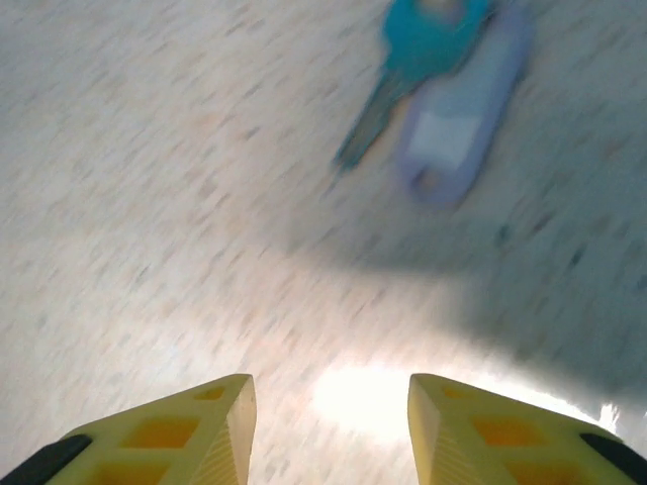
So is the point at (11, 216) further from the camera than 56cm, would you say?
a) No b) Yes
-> a
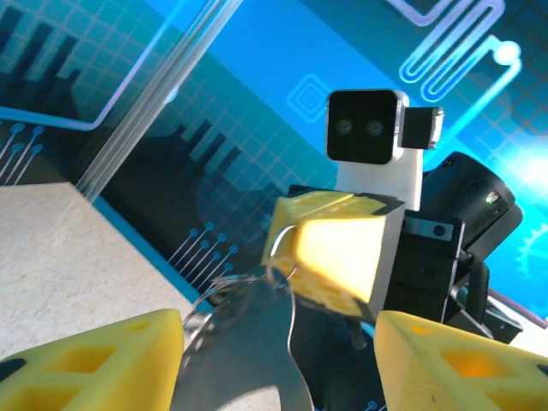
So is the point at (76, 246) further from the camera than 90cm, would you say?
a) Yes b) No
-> b
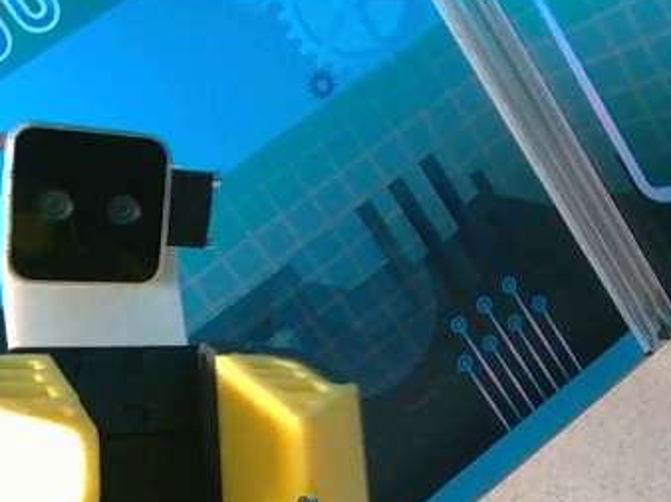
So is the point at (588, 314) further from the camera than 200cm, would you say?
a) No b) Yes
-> a
